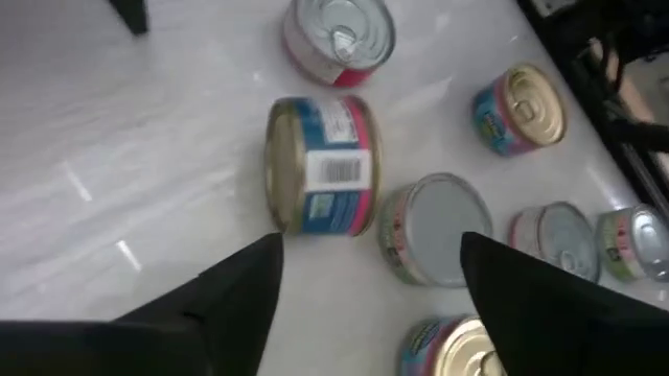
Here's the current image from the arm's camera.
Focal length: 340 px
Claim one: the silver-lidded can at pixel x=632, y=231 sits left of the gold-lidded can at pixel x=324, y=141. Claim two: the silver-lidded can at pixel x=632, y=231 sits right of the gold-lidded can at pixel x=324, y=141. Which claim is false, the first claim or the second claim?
the first claim
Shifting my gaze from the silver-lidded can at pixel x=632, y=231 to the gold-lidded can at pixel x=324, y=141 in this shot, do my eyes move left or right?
left
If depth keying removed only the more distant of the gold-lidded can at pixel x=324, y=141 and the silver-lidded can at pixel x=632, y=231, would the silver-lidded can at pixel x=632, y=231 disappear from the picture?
yes
